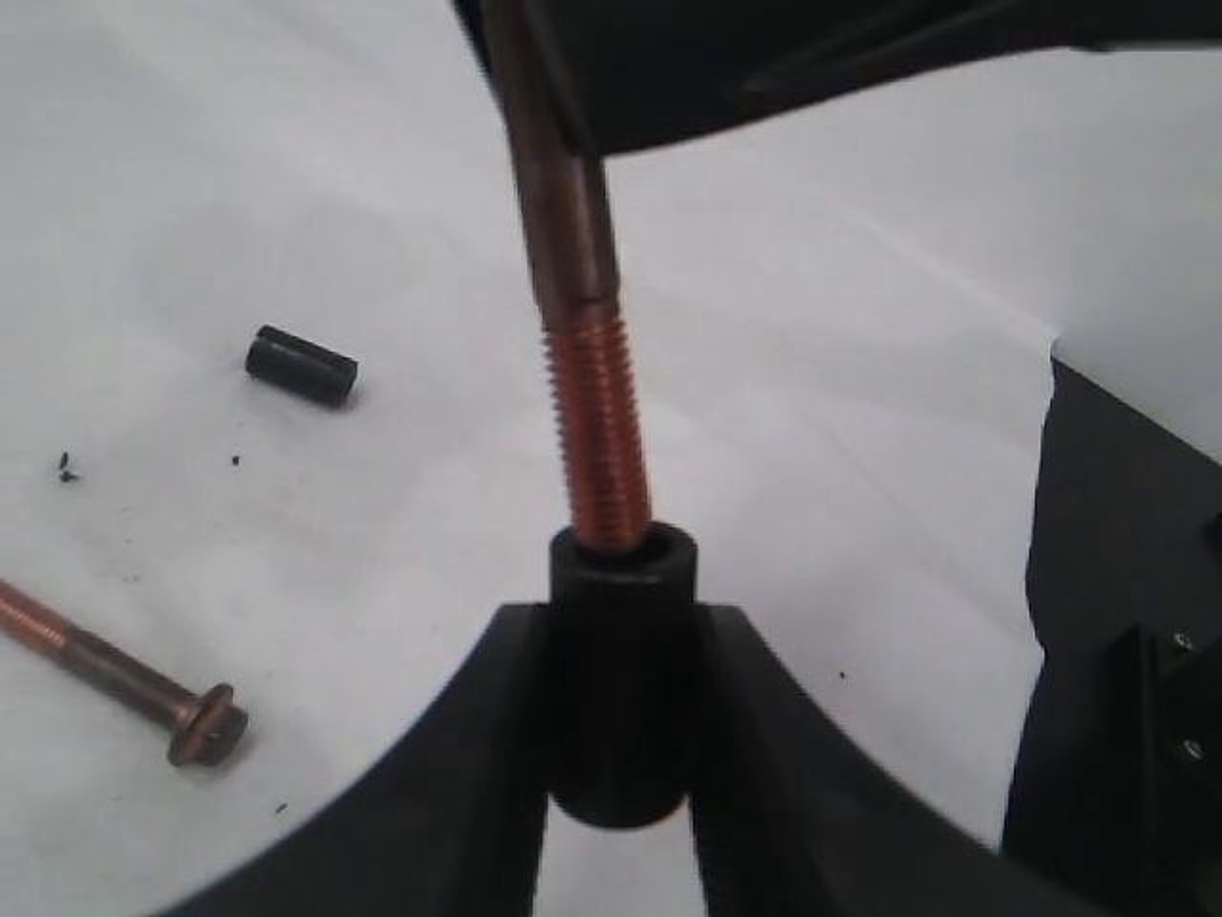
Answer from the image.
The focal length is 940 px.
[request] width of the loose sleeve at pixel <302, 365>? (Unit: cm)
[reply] 1.9 cm.
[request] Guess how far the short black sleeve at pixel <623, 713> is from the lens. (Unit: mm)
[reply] 105 mm.
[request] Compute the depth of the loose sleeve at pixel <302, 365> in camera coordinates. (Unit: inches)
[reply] 12.9 in.
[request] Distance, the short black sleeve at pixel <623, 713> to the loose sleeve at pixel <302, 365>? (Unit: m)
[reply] 0.252 m.
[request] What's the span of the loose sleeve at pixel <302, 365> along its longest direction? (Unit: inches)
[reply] 1.4 in.
